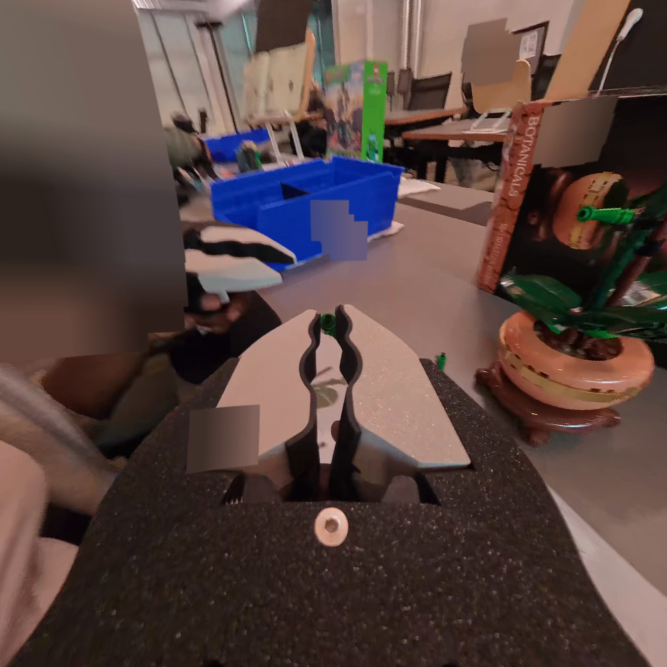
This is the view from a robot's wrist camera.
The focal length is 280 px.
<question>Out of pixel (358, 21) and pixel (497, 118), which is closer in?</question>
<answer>Pixel (497, 118).</answer>
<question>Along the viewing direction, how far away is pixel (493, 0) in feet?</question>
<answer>About 11.7 ft.</answer>
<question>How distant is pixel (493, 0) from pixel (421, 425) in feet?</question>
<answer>About 19.3 ft.</answer>
